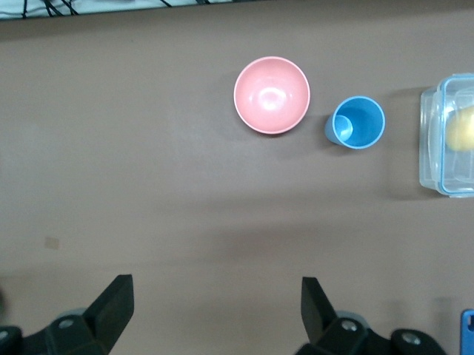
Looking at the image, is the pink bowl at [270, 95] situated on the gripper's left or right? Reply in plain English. Right!
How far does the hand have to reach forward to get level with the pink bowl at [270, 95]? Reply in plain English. It's 40.5 cm.
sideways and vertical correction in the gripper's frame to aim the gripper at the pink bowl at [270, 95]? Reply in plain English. The gripper should go 7.5 cm right and 17.4 cm up.
